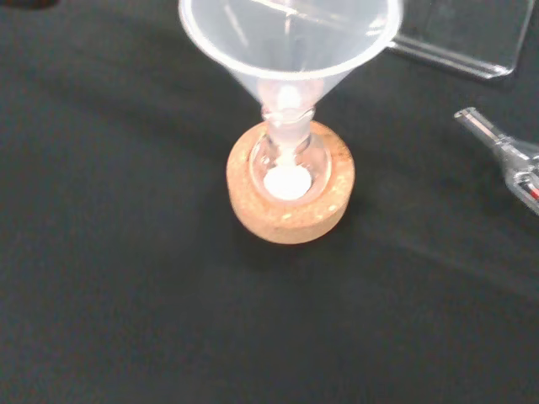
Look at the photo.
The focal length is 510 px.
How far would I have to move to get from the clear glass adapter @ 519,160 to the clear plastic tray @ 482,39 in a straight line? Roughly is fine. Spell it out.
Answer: Twelve centimetres
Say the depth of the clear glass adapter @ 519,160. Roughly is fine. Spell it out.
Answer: Thirty-four centimetres
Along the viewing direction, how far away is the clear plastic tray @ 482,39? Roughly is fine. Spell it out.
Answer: Forty-one centimetres
